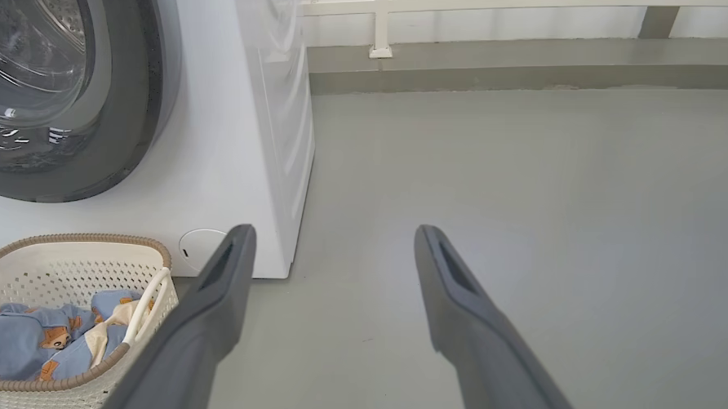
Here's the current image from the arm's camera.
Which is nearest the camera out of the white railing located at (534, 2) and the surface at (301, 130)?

the surface at (301, 130)

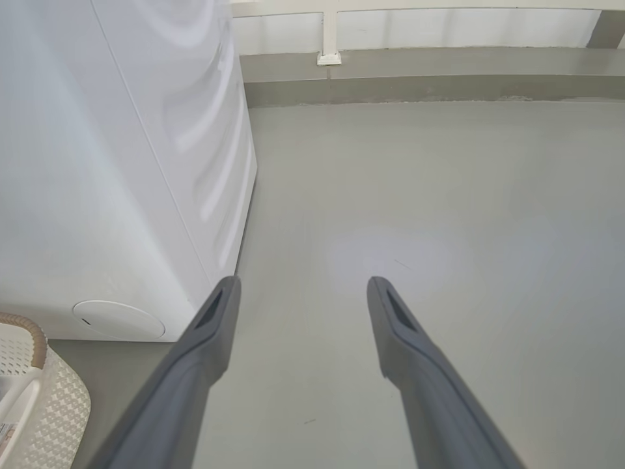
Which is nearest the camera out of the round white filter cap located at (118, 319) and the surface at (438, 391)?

the surface at (438, 391)

